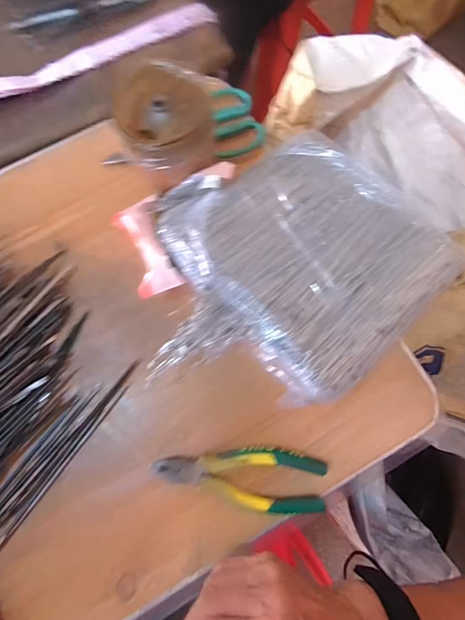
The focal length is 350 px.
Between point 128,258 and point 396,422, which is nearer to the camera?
point 396,422

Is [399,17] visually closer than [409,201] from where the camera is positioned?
No

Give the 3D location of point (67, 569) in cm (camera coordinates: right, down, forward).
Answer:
(-15.1, 23.7, 31.7)

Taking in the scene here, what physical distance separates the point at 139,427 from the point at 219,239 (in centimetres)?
19.7

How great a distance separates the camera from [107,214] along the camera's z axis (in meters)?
0.390

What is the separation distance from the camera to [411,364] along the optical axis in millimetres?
351

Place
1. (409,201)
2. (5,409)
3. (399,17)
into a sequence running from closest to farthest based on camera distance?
1. (5,409)
2. (409,201)
3. (399,17)

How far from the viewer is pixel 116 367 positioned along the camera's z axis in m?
0.354

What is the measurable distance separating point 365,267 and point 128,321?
9.40 inches

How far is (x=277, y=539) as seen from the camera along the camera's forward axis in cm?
67.7

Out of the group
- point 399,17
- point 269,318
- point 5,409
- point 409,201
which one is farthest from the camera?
point 399,17

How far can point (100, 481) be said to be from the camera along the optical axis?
12.92 inches

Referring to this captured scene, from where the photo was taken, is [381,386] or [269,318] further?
[381,386]

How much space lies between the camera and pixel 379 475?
1.681 ft

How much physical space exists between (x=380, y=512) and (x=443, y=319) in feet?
1.013

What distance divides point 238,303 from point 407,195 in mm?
264

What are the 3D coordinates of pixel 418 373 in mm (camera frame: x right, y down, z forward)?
(187, 64, 348)

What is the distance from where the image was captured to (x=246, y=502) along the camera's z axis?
30.7 centimetres

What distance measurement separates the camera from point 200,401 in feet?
1.130

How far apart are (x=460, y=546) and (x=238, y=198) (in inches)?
32.50

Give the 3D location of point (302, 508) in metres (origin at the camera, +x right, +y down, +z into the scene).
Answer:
(0.062, 0.176, 0.307)

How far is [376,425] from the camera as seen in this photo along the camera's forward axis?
340mm

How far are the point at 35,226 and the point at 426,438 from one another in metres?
0.586
